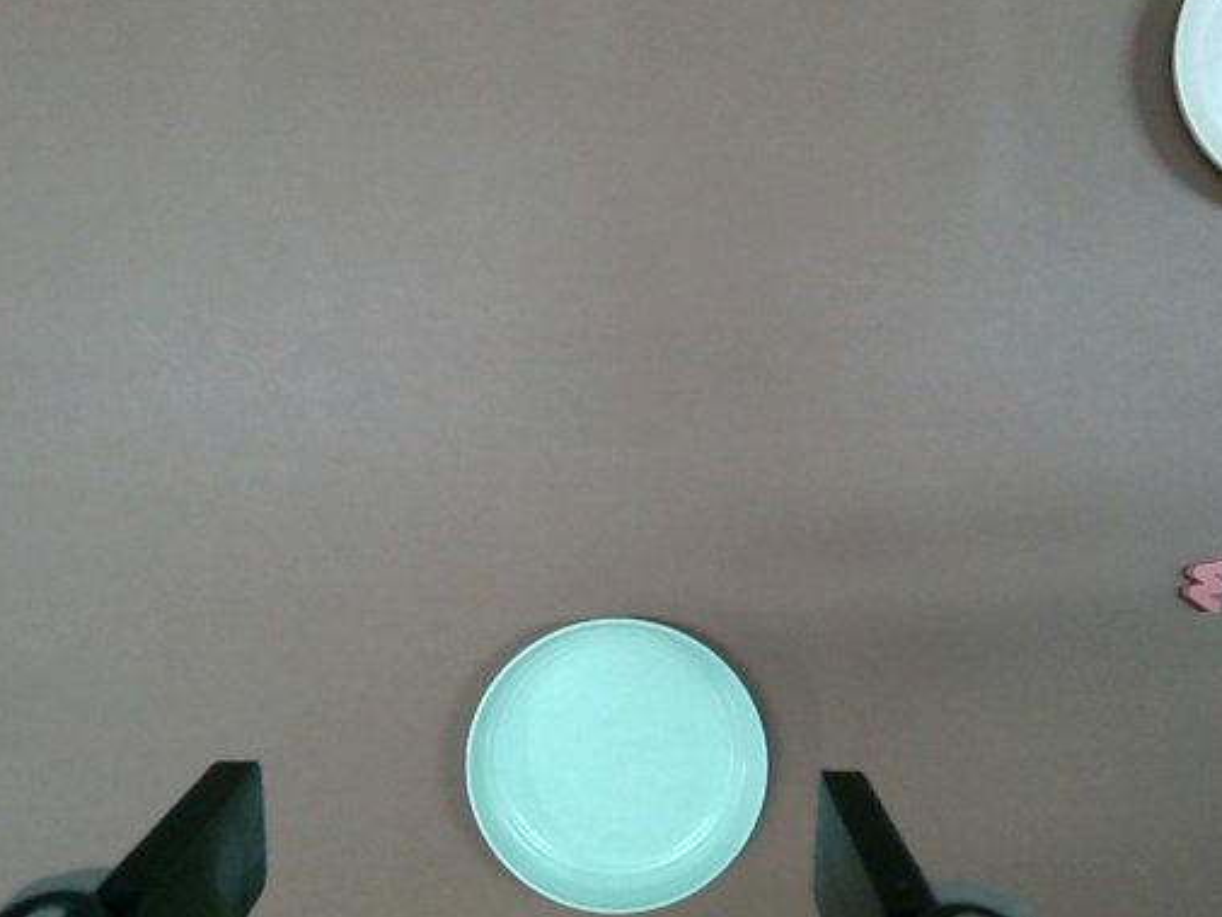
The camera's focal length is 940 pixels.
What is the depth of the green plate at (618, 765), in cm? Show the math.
True size ≈ 19.8 cm
Edge pixels: (468, 766), (765, 766)
Apparent size = 765 - 468 = 297 px
Distance = focal length · true size / apparent size = 940 · 19.8 / 297 = 62.7 cm
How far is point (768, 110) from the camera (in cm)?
62.9
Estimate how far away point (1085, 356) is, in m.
0.64
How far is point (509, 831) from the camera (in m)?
0.63
